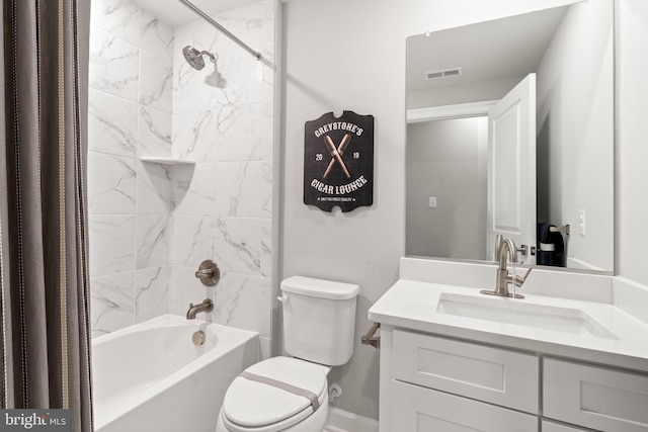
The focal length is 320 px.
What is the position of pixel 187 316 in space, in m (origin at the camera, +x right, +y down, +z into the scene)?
(-0.79, 0.58, 1.87)

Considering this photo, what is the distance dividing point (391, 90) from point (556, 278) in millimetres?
1122

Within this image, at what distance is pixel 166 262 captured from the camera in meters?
2.17

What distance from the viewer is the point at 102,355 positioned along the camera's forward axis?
173cm

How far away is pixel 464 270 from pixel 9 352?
148cm

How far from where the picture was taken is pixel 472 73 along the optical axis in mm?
1505

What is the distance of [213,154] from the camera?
204 centimetres

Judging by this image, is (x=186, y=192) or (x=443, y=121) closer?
(x=443, y=121)

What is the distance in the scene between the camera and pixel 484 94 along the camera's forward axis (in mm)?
1479

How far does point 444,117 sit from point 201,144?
1466mm

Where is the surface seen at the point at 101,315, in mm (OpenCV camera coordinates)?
(-1232, 550, 1792)

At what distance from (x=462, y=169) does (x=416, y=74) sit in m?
0.52

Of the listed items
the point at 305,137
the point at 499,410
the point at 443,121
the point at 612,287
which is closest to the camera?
the point at 499,410

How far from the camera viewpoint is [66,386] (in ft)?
1.91

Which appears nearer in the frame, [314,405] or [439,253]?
[314,405]

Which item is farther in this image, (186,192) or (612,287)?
(186,192)

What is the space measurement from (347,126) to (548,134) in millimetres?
897

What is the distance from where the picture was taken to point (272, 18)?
1832 mm

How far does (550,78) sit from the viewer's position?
4.43 ft

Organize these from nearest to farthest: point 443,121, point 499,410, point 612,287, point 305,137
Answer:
point 499,410, point 612,287, point 443,121, point 305,137

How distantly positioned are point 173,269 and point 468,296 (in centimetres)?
182

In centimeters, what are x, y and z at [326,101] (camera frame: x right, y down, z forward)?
(1, -63, 178)

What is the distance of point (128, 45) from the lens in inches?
75.0
